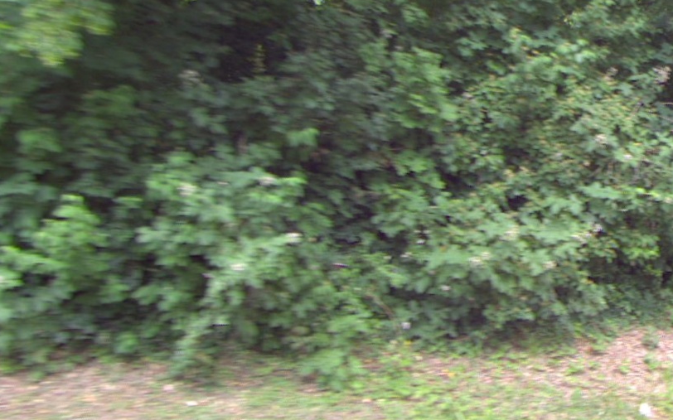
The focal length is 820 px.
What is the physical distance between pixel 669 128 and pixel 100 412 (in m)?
6.69

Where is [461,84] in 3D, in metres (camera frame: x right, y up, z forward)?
(1.25, 1.19, 8.08)

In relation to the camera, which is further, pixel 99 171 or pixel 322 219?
pixel 322 219

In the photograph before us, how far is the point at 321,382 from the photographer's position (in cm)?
611

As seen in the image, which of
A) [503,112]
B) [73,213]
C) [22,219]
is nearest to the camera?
[73,213]

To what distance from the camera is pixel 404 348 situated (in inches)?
268

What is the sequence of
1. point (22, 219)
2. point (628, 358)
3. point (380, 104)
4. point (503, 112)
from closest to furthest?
point (22, 219)
point (380, 104)
point (628, 358)
point (503, 112)

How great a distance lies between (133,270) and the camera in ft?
20.2

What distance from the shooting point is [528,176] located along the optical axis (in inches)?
309

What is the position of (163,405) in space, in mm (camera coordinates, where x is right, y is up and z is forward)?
(-1126, -1254, 5597)

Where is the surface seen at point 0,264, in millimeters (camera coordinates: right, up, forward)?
(-2079, -345, 5543)

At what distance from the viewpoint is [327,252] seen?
22.9 ft

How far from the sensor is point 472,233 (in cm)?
698

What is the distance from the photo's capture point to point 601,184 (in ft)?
25.4

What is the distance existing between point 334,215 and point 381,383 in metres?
1.65

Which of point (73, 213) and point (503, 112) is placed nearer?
point (73, 213)

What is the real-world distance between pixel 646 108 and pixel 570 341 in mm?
2366

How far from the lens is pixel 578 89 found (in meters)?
7.82

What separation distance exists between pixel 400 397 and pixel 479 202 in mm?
2684

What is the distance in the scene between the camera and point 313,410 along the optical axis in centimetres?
573

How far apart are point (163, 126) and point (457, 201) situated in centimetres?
288

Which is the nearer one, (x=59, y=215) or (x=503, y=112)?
(x=59, y=215)

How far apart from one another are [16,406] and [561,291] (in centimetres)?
510
